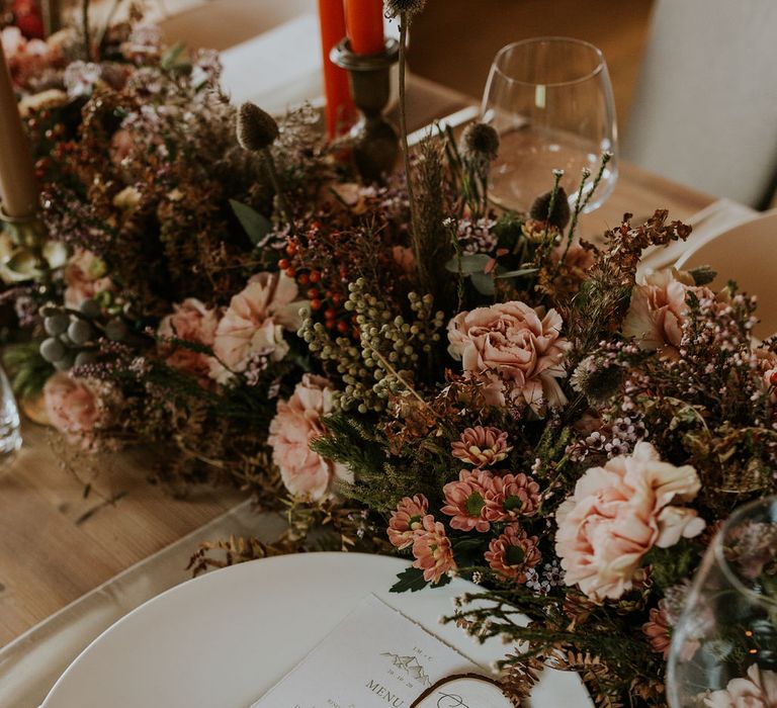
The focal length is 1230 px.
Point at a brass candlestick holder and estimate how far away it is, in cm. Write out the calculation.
Position in the image: (371, 107)
Opposite edges: (347, 39), (378, 180)
Size in pixels = sqrt((378 - 347)^2 + (180 - 39)^2) = 144 px
Actual size: about 9.9 cm
Depth = focal length * actual size / size in pixels = 1230 * 9.9 / 144 = 84.6 cm
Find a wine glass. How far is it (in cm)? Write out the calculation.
Position in the image: (549, 121)
Opposite edges: (549, 36), (570, 204)
Size in pixels = sqrt((570 - 549)^2 + (204 - 36)^2) = 169 px
Actual size: about 10.6 cm
Depth = focal length * actual size / size in pixels = 1230 * 10.6 / 169 = 77.1 cm
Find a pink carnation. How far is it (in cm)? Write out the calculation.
Position in the image: (622, 519)
Opposite edges: (566, 582), (683, 466)
Size in pixels = sqrt((683 - 566)^2 + (582 - 466)^2) = 165 px
Actual size: about 7.1 cm
Depth = focal length * actual size / size in pixels = 1230 * 7.1 / 165 = 52.9 cm
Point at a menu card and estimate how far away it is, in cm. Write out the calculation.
Position in the image: (368, 664)
Opposite edges: (253, 706), (447, 645)
Size in pixels = sqrt((447 - 253)^2 + (706 - 645)^2) = 203 px
Actual size: about 10.1 cm
Depth = focal length * actual size / size in pixels = 1230 * 10.1 / 203 = 61.2 cm
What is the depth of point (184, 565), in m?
0.701
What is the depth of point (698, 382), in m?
0.575
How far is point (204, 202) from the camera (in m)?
0.770
